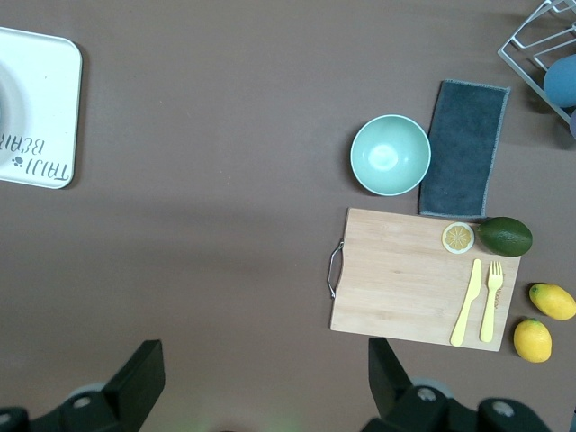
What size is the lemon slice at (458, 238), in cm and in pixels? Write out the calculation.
Real size ≈ 5.6 cm
Edge pixels: (458, 222), (458, 253)
Size in pixels = 253 - 222 = 31 px
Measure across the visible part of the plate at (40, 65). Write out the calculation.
Real size ≈ 26.6 cm
Edge pixels: (40, 34), (40, 185)
Size in pixels = 185 - 34 = 151 px
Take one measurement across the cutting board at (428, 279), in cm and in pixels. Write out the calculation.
Real size ≈ 32.1 cm
Edge pixels: (342, 267), (512, 292)
Size in pixels = sqrt((512 - 342)^2 + (292 - 267)^2) = 172 px
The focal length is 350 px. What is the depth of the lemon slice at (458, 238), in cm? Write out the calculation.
Depth = focal length * real size / size in pixels = 350 * 5.6 / 31 = 63.2 cm
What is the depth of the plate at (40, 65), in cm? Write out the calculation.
Depth = focal length * real size / size in pixels = 350 * 26.6 / 151 = 61.7 cm
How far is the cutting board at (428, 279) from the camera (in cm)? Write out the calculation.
Depth = focal length * real size / size in pixels = 350 * 32.1 / 172 = 65.3 cm
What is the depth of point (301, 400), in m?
0.690
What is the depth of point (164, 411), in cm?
70.1
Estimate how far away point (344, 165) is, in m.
0.627
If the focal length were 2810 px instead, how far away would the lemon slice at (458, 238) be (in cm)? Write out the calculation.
Depth = focal length * real size / size in pixels = 2810 * 5.6 / 31 = 507.6 cm
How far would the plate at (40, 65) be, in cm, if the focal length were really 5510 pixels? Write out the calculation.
Depth = focal length * real size / size in pixels = 5510 * 26.6 / 151 = 970.6 cm
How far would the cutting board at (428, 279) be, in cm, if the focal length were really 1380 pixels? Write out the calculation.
Depth = focal length * real size / size in pixels = 1380 * 32.1 / 172 = 257.5 cm
